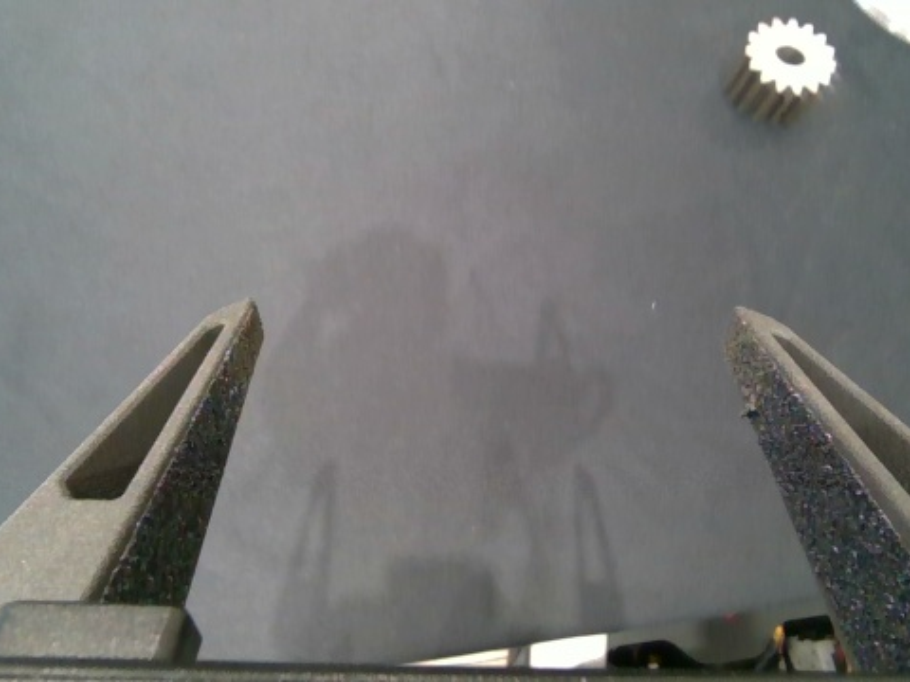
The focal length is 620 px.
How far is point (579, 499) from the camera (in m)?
0.245
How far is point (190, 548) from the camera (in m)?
0.090
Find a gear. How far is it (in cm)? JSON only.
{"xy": [785, 74], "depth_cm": 28.4}
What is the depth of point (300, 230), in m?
0.278
